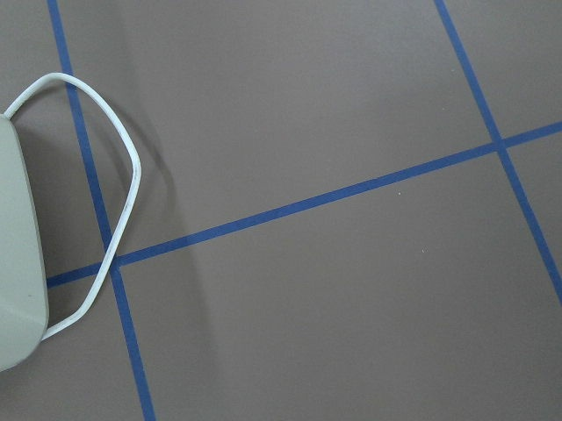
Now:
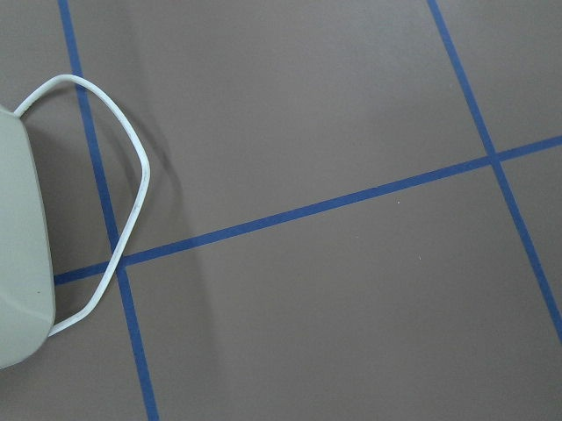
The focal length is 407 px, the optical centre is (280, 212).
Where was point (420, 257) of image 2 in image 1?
[423, 250]
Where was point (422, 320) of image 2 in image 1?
[427, 316]
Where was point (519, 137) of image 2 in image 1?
[526, 121]
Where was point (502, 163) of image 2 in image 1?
[509, 149]
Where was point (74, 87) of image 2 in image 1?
[64, 85]
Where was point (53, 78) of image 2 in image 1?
[42, 77]
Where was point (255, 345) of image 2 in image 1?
[254, 344]
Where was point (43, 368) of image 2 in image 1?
[39, 372]
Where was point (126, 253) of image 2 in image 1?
[118, 254]
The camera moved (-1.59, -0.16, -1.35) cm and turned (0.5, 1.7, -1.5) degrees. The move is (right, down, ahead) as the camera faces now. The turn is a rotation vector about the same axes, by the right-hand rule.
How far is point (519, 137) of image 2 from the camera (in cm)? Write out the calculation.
Match in image 1: (526, 121)
Lens distortion: small
With the camera's turn undone = (526, 121) rotated by (-0.5, -1.7, 1.5) degrees = (512, 132)
Disparity in x = 512 - 519 = -7 px, too small to triangulate
Estimated depth ≈ 44.4 cm
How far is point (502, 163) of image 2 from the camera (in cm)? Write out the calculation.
Match in image 1: (509, 149)
Lens distortion: small
With the camera's turn undone = (509, 149) rotated by (-0.5, -1.7, 1.5) degrees = (495, 159)
Disparity in x = 495 - 502 = -7 px, too small to triangulate
Estimated depth ≈ 43.8 cm
